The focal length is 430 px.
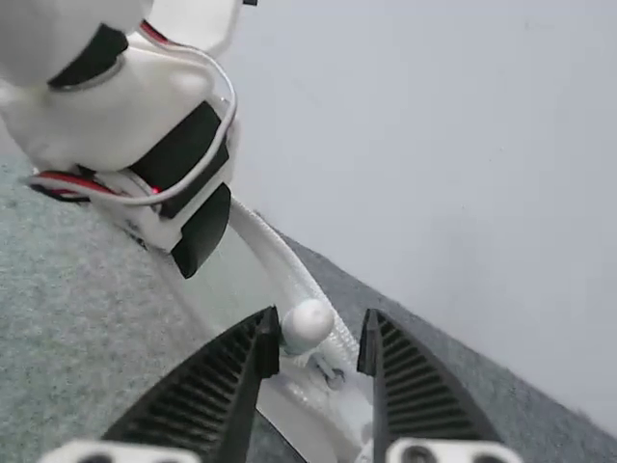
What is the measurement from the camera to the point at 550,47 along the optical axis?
0.359 meters

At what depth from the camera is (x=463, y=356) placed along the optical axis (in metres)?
0.468

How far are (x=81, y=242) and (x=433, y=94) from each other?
0.386 metres

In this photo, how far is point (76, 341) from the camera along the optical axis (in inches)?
13.47

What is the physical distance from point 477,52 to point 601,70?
99 mm

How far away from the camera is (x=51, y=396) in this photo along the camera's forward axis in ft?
0.979

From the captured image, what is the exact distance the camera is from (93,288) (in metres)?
0.397

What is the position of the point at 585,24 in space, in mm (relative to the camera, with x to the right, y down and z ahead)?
(210, -163, 341)

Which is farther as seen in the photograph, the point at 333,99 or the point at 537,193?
the point at 333,99

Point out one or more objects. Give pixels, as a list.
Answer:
- pouch (253, 289)
- white knob (307, 324)

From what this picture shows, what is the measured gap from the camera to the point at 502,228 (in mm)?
428

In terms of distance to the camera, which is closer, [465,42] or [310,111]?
[465,42]

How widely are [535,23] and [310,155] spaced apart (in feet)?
0.871

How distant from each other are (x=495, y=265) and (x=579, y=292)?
0.254ft

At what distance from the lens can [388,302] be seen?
0.518m

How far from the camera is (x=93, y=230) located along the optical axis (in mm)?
477

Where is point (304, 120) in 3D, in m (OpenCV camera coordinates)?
(-0.017, -0.134, 0.520)

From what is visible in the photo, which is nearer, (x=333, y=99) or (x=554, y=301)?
(x=554, y=301)
